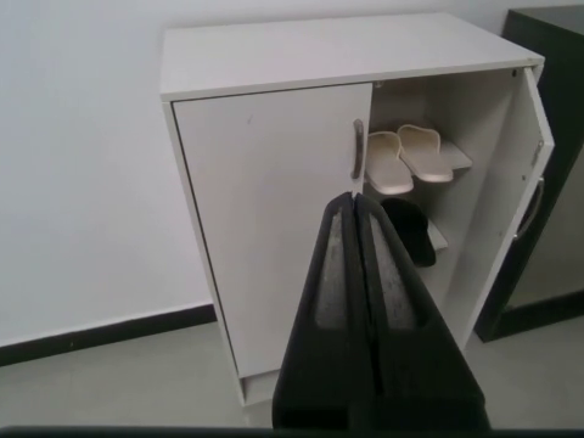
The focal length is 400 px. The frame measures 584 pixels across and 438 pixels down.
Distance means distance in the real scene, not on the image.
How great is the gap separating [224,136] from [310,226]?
19.5cm

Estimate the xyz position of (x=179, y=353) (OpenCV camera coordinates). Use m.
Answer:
(-0.284, 0.340, 1.019)

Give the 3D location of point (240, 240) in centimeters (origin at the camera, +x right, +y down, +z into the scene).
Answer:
(-7.3, 3.0, 57.1)

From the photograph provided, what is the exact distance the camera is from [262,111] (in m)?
0.46

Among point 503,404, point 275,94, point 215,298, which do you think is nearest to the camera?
point 275,94

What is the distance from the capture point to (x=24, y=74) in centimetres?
64.0

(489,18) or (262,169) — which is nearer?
(262,169)

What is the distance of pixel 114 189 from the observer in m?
0.79

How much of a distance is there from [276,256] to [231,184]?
15.3 centimetres

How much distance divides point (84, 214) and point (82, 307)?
27.6 centimetres

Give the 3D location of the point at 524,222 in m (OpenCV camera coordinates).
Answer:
(0.460, 0.006, 0.750)

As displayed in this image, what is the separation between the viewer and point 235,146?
18.79 inches

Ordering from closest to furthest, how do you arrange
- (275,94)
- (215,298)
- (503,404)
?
1. (275,94)
2. (215,298)
3. (503,404)

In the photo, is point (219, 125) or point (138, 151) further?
point (138, 151)

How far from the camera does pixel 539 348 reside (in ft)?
3.31

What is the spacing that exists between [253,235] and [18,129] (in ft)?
1.46

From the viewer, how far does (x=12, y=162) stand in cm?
71.8

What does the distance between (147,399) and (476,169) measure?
876 mm

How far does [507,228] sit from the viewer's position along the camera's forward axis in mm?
626

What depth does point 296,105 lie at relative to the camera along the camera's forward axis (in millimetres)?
466

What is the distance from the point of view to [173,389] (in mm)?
956

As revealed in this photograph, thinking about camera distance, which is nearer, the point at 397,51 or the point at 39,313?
the point at 397,51

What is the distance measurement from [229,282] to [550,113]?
618 mm
